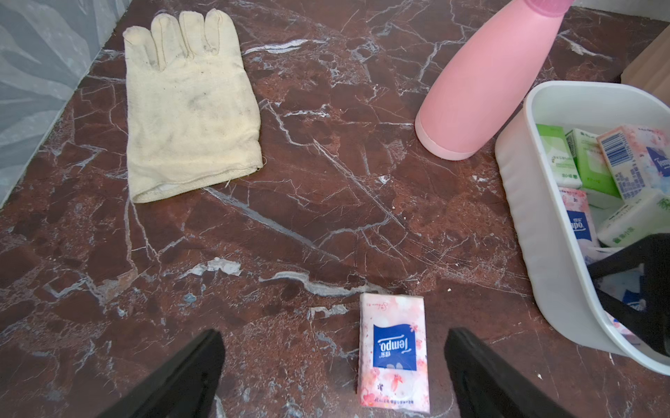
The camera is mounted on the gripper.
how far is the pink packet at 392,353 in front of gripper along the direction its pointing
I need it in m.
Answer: About 0.050 m along the axis.
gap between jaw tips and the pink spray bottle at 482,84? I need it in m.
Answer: Estimated at 0.220 m.
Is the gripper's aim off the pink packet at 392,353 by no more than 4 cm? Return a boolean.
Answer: False
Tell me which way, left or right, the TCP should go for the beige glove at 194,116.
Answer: Confirmed: left.
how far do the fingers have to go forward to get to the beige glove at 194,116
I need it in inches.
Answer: 8.6 in along the approach axis.
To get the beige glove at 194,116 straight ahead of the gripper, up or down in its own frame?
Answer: The gripper should go up.
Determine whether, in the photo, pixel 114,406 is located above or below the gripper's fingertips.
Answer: In the photo, pixel 114,406 is below the gripper's fingertips.
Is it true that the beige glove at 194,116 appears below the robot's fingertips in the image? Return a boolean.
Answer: False.
